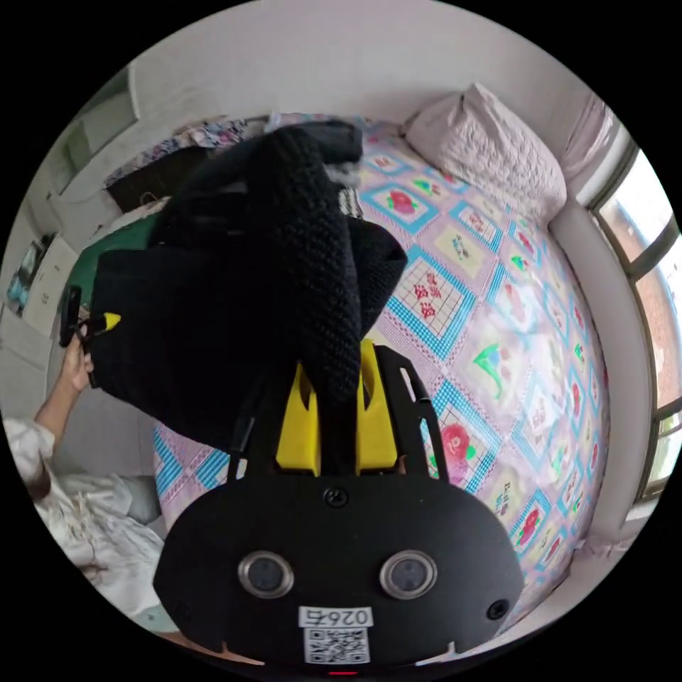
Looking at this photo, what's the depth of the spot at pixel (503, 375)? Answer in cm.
Approx. 40.1 centimetres
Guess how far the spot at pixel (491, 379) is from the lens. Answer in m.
Approx. 0.392 metres
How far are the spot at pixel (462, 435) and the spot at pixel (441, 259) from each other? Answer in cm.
Approx. 44.1 centimetres
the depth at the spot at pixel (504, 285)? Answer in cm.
Approx. 49.9 centimetres
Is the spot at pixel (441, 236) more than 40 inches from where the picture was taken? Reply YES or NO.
NO
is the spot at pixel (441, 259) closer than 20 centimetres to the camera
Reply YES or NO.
NO
